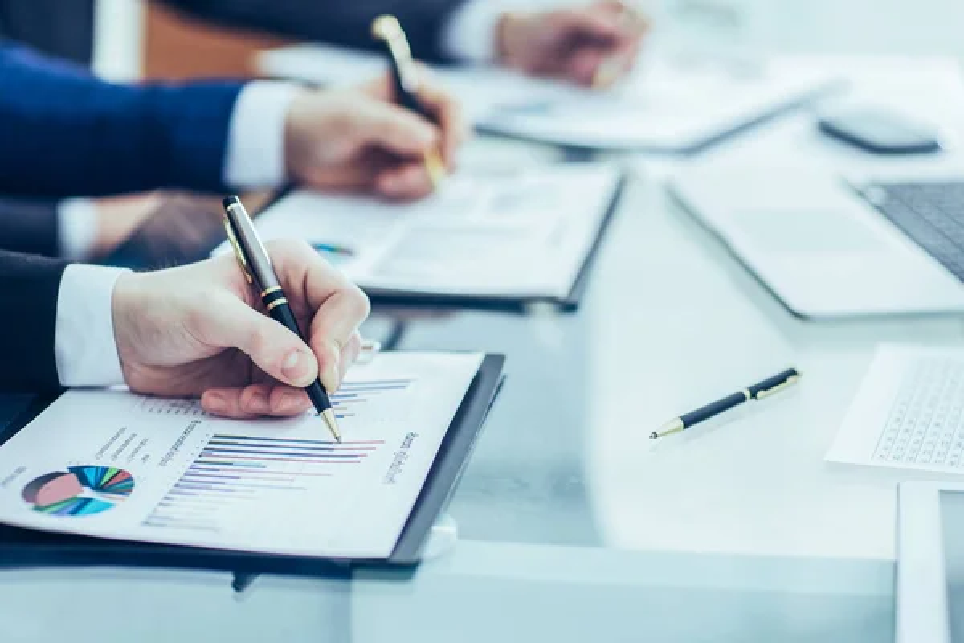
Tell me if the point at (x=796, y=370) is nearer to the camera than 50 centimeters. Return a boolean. false
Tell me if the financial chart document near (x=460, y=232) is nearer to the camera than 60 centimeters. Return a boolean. false
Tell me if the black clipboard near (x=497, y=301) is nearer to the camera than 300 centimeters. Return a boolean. true
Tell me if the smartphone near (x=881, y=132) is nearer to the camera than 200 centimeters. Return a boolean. true
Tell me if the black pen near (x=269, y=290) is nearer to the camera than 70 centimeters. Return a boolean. false
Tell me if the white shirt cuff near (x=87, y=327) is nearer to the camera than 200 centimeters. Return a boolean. true
